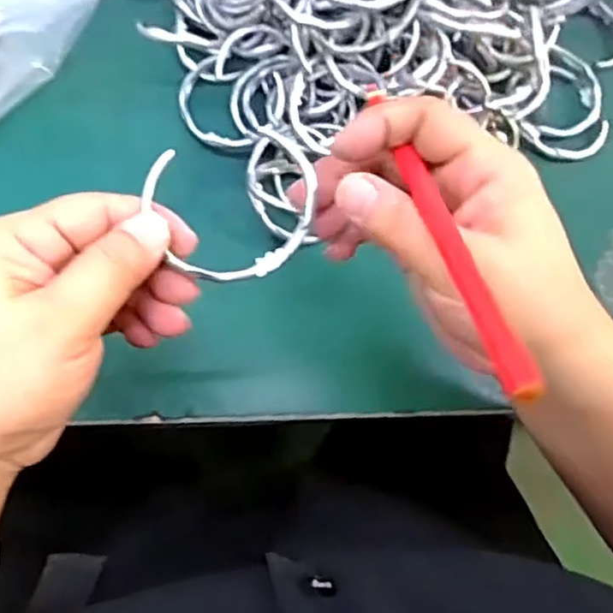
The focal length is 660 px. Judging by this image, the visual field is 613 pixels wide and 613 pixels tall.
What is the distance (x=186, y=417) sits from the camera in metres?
0.33

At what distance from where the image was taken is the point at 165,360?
339 millimetres

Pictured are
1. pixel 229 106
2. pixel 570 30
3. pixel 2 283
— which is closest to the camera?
pixel 2 283

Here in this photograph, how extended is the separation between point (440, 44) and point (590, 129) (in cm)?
11.1

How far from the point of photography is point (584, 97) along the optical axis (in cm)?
42.1

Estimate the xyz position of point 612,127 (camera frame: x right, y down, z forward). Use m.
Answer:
(0.181, -0.111, 0.419)

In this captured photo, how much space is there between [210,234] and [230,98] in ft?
0.29

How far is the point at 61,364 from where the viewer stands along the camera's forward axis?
7.97 inches

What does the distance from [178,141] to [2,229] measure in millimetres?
181

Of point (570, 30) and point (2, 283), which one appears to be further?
point (570, 30)

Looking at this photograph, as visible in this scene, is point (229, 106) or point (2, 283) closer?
point (2, 283)

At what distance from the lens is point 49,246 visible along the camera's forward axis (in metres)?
0.22

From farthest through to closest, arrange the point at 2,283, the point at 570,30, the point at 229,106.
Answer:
1. the point at 570,30
2. the point at 229,106
3. the point at 2,283

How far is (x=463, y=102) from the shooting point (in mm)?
388

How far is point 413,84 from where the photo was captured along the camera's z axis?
1.150 feet

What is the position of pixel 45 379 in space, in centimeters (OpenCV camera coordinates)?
(-8.3, 2.2, 19.9)

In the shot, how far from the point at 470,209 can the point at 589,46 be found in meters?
0.26

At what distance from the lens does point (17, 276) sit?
205 millimetres

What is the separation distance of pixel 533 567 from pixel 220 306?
0.18 metres

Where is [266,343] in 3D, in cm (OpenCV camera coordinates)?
(-2.4, 1.8, 35.8)

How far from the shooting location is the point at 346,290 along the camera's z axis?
1.187 ft

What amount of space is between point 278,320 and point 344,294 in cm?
3.8
